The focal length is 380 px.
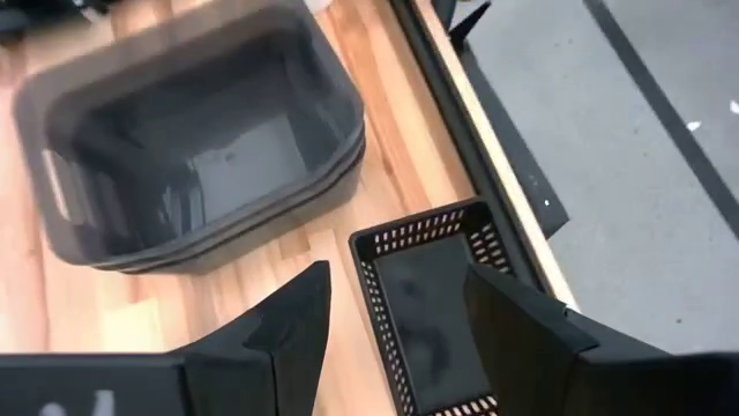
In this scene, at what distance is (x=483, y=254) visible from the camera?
0.321 m

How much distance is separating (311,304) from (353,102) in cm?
19.2

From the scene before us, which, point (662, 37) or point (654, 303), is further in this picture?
point (662, 37)

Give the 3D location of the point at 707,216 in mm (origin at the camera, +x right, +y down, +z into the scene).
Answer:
(1028, 22, 1114)

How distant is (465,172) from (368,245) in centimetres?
12.0

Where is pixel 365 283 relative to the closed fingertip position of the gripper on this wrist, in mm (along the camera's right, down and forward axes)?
(-12, 37, 170)

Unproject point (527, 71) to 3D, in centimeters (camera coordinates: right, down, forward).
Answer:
(55.4, -48.1, 128.5)

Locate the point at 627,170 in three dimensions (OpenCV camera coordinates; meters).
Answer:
(0.821, -0.123, 1.165)

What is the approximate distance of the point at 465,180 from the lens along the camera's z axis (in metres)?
0.347

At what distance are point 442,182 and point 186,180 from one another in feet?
0.778

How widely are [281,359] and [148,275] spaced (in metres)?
0.334

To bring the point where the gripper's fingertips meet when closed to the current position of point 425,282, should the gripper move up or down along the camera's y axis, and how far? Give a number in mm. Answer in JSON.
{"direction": "down", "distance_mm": 46}

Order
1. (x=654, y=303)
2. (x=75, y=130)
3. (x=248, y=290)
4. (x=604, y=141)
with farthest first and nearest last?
(x=604, y=141), (x=654, y=303), (x=248, y=290), (x=75, y=130)

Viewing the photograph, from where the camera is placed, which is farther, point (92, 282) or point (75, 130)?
point (92, 282)

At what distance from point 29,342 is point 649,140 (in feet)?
5.025

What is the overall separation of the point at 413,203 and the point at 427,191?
0.018 metres

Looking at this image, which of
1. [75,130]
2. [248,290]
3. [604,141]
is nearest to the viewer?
[75,130]

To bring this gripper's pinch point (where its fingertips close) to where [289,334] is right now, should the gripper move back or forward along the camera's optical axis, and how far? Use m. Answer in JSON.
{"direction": "back", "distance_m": 0.045}

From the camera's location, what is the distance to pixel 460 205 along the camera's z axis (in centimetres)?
29.9

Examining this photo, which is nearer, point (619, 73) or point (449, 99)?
point (449, 99)

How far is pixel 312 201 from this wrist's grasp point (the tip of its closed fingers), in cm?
16.5

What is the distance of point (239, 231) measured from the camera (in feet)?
0.837

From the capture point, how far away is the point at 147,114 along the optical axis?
29.2 cm

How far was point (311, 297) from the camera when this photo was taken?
0.079m

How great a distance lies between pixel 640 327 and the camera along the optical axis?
1.023 meters

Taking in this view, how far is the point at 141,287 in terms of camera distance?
1.093 feet

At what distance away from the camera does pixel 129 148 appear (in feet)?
1.001
